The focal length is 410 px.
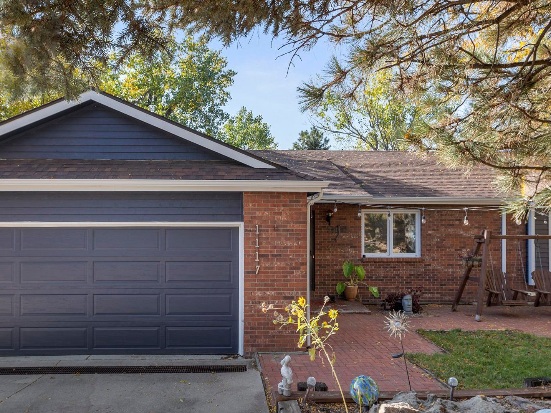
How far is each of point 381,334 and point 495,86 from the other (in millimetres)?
4835

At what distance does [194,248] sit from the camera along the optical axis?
644 centimetres

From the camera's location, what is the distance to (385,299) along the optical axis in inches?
410

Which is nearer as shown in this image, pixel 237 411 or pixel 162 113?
pixel 237 411

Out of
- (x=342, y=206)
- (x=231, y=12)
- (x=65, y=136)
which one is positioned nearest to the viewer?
(x=231, y=12)

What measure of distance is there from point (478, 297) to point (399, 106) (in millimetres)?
6313

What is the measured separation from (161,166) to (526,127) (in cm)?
508

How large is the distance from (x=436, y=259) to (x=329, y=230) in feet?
9.63

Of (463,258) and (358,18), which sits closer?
(358,18)

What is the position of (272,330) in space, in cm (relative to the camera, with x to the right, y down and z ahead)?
(-7, 194, 635)

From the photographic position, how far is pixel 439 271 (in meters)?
11.2

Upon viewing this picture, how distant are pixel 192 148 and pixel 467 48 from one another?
14.3ft

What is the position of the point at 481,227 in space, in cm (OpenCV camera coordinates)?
(540, 59, 1150)

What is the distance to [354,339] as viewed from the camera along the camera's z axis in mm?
7283

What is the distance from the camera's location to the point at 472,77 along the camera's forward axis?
4.50m

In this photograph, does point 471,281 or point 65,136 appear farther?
point 471,281

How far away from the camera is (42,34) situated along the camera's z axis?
3621 millimetres

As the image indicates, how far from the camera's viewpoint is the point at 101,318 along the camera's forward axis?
20.2 ft

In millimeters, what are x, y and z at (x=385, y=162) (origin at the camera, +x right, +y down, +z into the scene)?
(3527, -1388, 14019)

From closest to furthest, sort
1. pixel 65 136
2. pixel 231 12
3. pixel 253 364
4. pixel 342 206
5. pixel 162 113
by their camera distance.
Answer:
pixel 231 12
pixel 253 364
pixel 65 136
pixel 342 206
pixel 162 113

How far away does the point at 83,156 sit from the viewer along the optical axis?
23.1 ft

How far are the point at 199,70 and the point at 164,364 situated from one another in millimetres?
22796

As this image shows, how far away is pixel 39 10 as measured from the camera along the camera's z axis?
3519 mm
